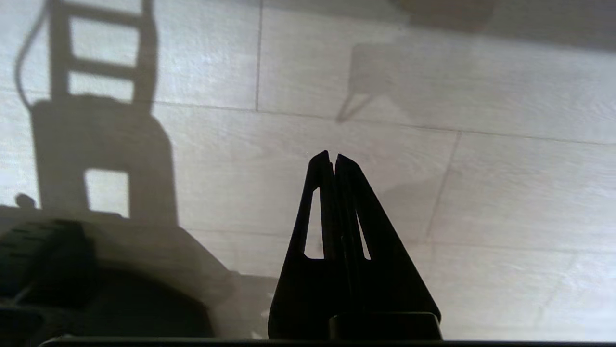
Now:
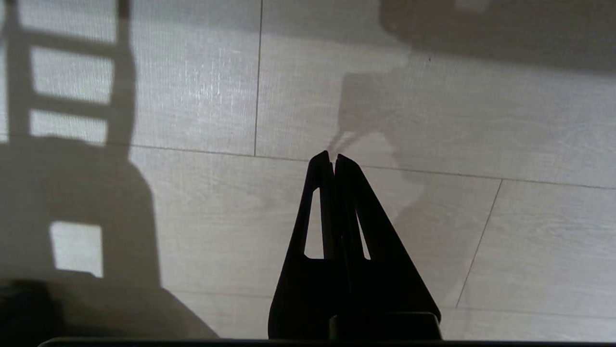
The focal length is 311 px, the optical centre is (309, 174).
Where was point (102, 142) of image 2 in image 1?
[129, 100]
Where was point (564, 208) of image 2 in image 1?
[512, 156]
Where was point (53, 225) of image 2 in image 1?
[87, 172]
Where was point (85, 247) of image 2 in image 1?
[114, 191]
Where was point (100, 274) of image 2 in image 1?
[126, 215]
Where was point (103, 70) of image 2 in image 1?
[130, 37]
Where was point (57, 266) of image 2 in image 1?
[91, 208]
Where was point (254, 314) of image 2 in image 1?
[256, 249]
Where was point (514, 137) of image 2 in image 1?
[470, 95]
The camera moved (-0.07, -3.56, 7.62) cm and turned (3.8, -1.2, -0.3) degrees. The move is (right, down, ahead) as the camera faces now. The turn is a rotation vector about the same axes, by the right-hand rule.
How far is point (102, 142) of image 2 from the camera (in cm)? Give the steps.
Same point in image 1: (129, 100)
Lens distortion: small
Without the rotation = (129, 100) rotated by (-3.8, 1.2, 0.3) degrees = (140, 121)
Parallax in x = 140 − 102 = 38 px
Pixels from centre = 140 − 309 = -169 px
Depth = (focal length × move right − pixels from centre × move ahead) ÷ parallax = (311 × (-0.07) − (-169) × 7.62) ÷ 38 = (-21.77 − (-1287.78)) ÷ 38 = 1266.01 ÷ 38 = 33.3 cm
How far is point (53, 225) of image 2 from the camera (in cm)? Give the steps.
Same point in image 1: (87, 172)
Lens distortion: small
Without the rotation = (87, 172) rotated by (-3.8, 1.2, 0.3) degrees = (96, 191)
Parallax in x = 96 − 53 = 43 px
Pixels from centre = 96 − 309 = -213 px
Depth = (focal length × move right − pixels from centre × move ahead) ÷ parallax = (311 × (-0.07) − (-213) × 7.62) ÷ 43 = (-21.77 − (-1623.06)) ÷ 43 = 1601.29 ÷ 43 = 37.2 cm
